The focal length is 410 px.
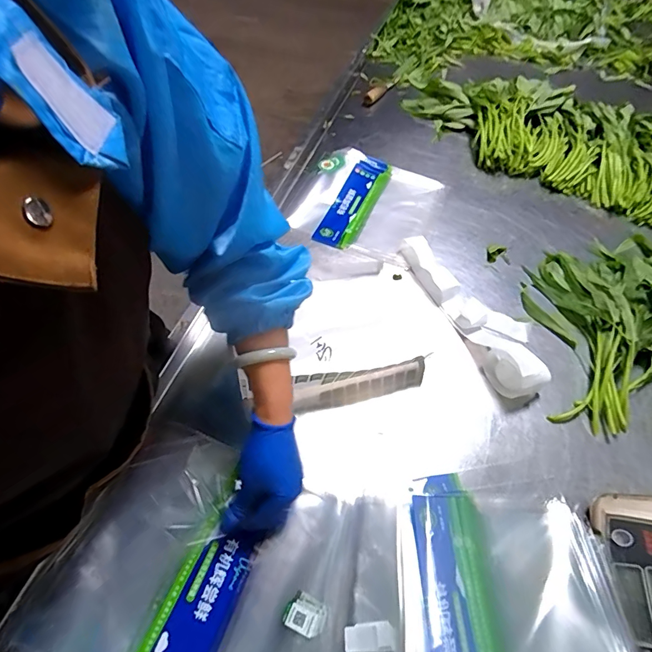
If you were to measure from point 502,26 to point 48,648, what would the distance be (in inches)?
67.72

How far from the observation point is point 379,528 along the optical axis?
0.459m

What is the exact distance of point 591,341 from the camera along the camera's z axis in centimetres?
66.0

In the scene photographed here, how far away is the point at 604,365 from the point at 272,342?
0.506 meters

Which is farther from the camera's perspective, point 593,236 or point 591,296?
point 593,236

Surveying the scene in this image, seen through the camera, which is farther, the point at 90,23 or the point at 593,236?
the point at 593,236

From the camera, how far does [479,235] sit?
0.803 m

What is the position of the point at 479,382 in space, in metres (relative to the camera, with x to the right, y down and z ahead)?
(0.232, 0.085, 0.619)

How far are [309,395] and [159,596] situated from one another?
0.289 metres

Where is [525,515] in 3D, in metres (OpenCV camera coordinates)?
(0.247, 0.234, 0.507)

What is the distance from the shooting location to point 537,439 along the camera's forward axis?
567 millimetres

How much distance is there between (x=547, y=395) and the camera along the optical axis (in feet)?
1.979

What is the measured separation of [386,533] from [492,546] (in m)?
0.132

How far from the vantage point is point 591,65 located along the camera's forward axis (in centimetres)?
123.7

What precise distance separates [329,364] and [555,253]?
0.505 meters

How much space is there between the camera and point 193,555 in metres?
0.452

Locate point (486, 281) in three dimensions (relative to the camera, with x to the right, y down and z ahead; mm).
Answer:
(289, -79, 737)

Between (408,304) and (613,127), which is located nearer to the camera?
(408,304)

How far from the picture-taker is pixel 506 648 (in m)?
0.427

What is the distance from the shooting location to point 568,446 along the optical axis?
1.847 ft

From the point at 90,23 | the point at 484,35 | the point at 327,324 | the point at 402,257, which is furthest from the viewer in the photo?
the point at 484,35

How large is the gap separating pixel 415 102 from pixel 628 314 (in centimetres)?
74.0

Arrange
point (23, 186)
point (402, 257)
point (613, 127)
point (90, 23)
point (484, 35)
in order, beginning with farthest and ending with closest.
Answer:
point (484, 35) → point (613, 127) → point (402, 257) → point (90, 23) → point (23, 186)
